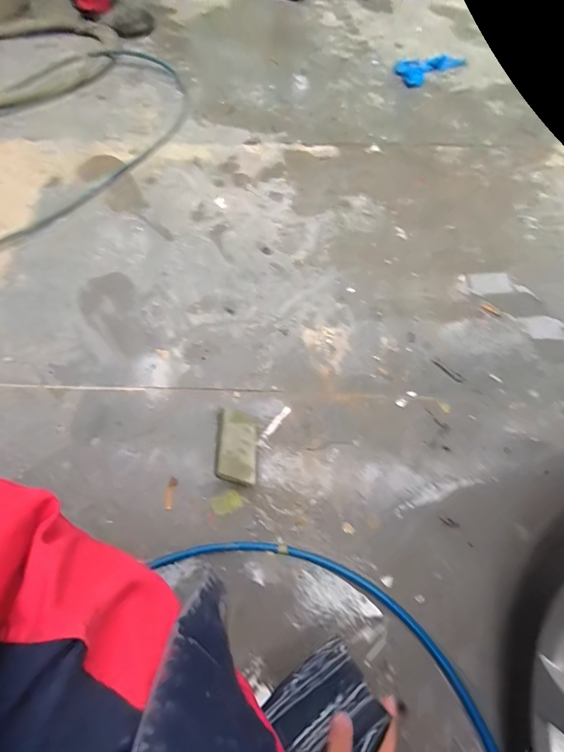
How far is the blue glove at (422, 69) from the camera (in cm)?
131.9
